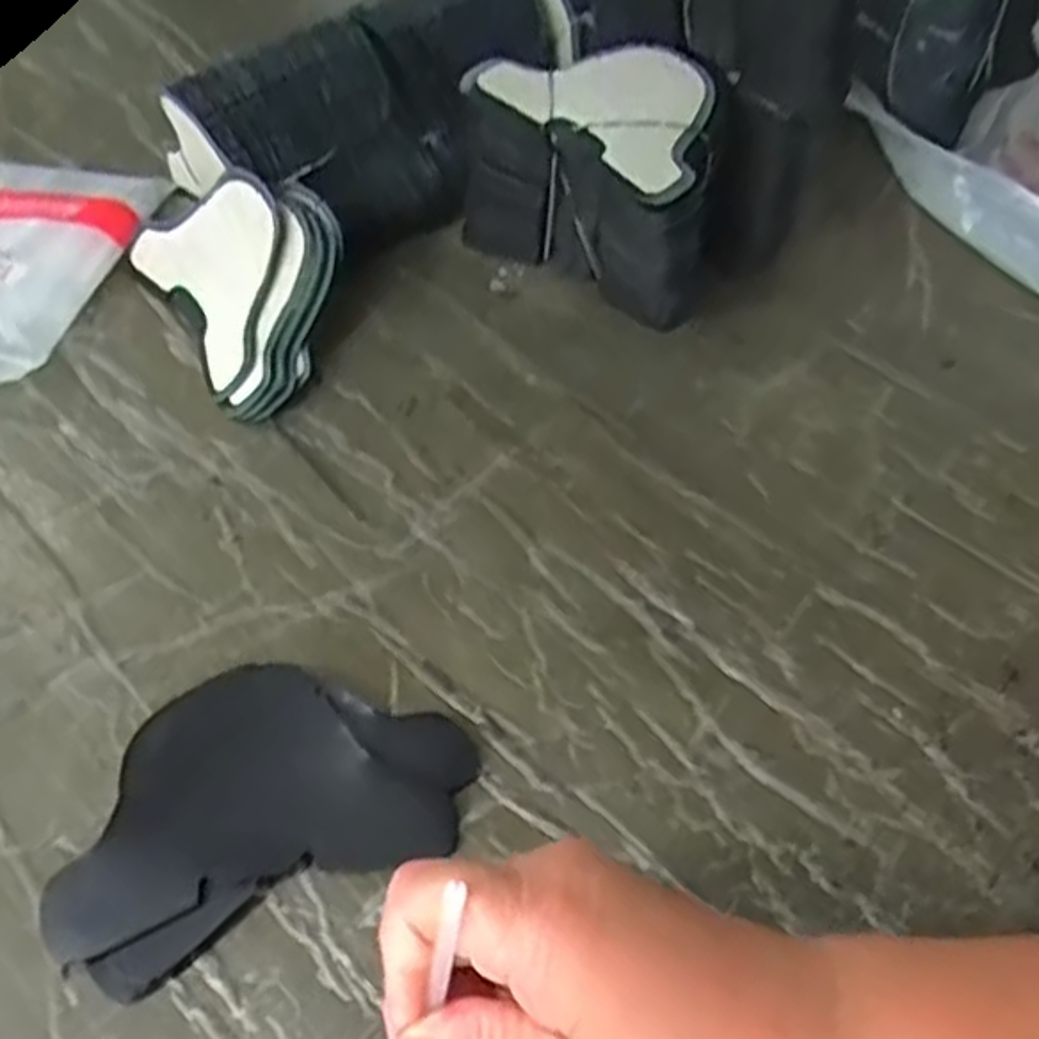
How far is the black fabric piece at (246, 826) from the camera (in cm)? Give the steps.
Edges: (40, 932), (465, 732)
Physical span: about 16.7 cm
Span in the image = sqrt((465 - 40)^2 + (932 - 732)^2) = 470 px
Focal length: about 1050 px
Depth = focal length * physical span / span in the image = 1050 * 16.7 / 470 = 37.3 cm
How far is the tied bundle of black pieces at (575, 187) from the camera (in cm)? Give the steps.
Edges: (646, 44), (646, 325)
Physical span: about 14.5 cm
Span in the image = 325 - 44 = 281 px
Depth = focal length * physical span / span in the image = 1050 * 14.5 / 281 = 54.2 cm
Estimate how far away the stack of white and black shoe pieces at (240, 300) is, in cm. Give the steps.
Edges: (143, 227), (264, 419)
Physical span: about 11.6 cm
Span in the image = sqrt((264 - 143)^2 + (419 - 227)^2) = 227 px
Depth = focal length * physical span / span in the image = 1050 * 11.6 / 227 = 53.7 cm
